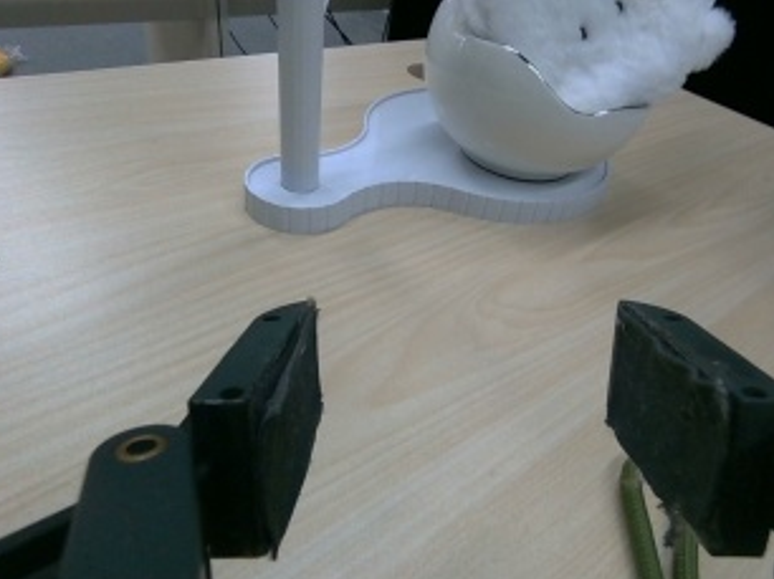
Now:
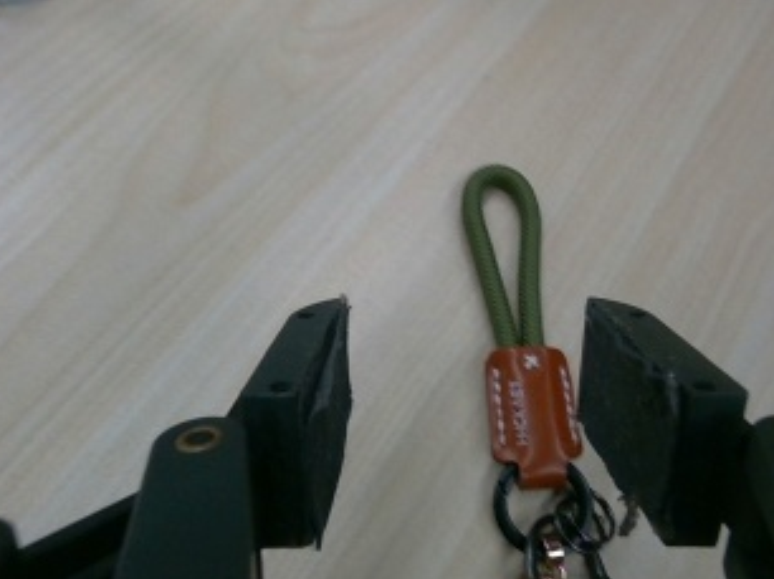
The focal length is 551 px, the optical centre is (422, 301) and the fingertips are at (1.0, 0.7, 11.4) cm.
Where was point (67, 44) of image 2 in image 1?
[317, 265]
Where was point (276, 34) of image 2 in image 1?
[475, 300]
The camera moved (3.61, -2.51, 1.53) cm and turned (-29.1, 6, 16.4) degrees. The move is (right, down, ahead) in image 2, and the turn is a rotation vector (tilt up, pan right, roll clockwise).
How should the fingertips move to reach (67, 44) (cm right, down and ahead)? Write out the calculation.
Match in image 1: (317, 265)
Lens distortion: small
With the camera's turn undone = (317, 265) rotated by (29.1, -6, -16.4) degrees = (179, -5)
Parallax in x = 179 - 67 = 112 px
Pixels from centre = 179 - 422 = -243 px
Depth = (focal length * move right - pixels from centre * move ahead) / parallax = (551 * 3.61 - (-243) * 1.53) / 112 = (1989.11 - (-371.79)) / 112 = 2360.9 / 112 = 21.1 cm
Right of the camera: about -13.8 cm
Down from the camera: about -10.0 cm
From the fingertips = (right, down, depth) - fingertips = (-13.8, -10.0, 21.1) - (1.0, 0.7, 11.4) = (-14.8, -10.7, 9.7) cm
Between the fingers? no
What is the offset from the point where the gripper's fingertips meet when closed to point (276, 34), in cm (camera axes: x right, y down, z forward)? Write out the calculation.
Match in image 1: (475, 300)
Lens distortion: small
With the camera's turn undone = (475, 300) rotated by (29.1, -6, -16.4) degrees = (373, -11)
Parallax in x = 373 - 276 = 97 px
Pixels from centre = 373 - 422 = -49 px
Depth = (focal length * move right - pixels from centre * move ahead) / parallax = (551 * 3.61 - (-49) * 1.53) / 97 = (1989.11 - (-74.97)) / 97 = 2064.08 / 97 = 21.3 cm
Right of the camera = (x - centre x) * depth / focal length = (276 - 422) * 21.3 / 551 = -5.6 cm
Down from the camera = (y - centre y) * depth / focal length = (34 - 301) * 21.3 / 551 = -10.3 cm
From the fingertips = (right, down, depth) - fingertips = (-5.6, -10.3, 21.3) - (1.0, 0.7, 11.4) = (-6.6, -11.0, 9.9) cm
Between the fingers? no
